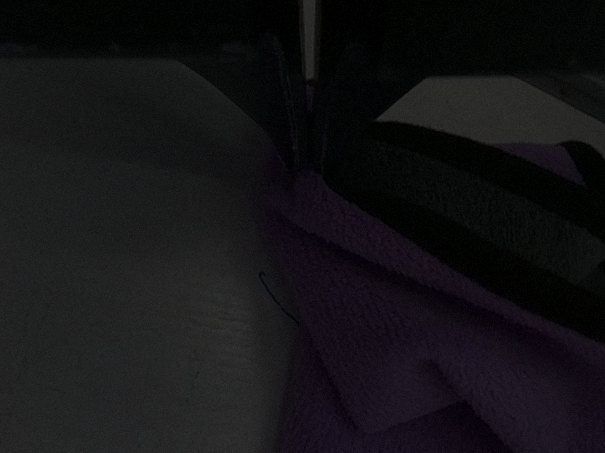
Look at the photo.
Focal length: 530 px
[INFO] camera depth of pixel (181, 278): 135 millimetres
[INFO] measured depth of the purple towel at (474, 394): 127 millimetres
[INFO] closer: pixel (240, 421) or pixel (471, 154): Pixel (240, 421)
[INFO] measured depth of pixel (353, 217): 133 millimetres
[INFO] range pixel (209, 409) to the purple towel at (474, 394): 64 millimetres
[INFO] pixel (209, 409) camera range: 127 millimetres
